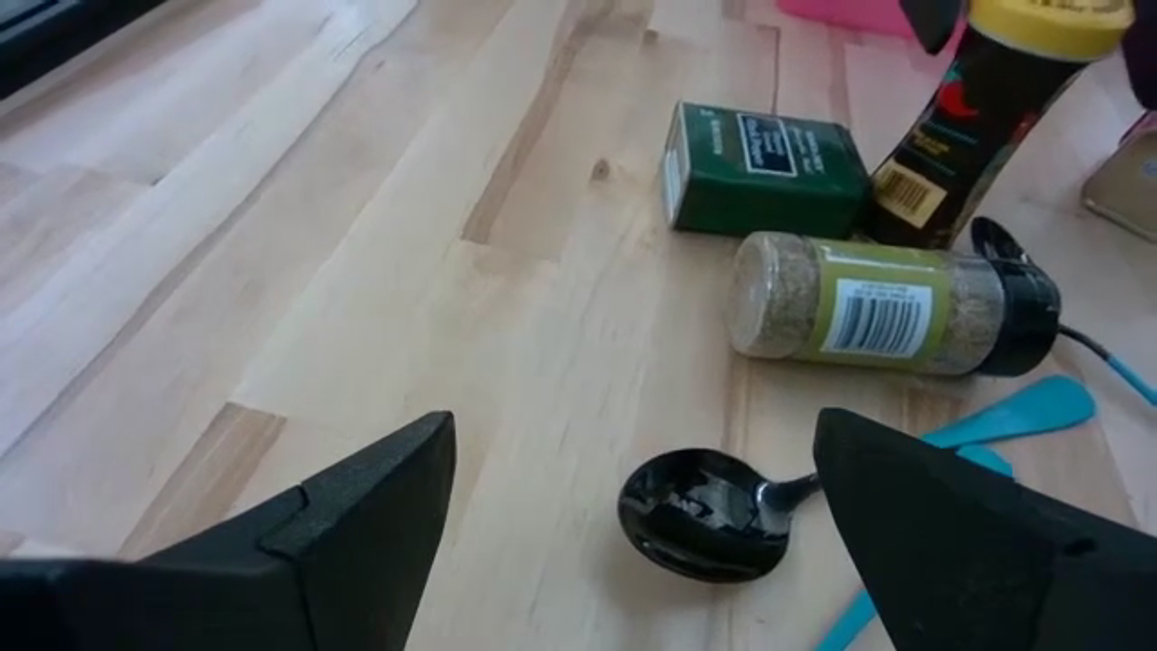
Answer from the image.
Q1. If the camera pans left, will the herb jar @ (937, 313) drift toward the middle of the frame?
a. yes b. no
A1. b. no

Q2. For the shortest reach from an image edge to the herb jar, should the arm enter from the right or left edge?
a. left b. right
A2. b. right

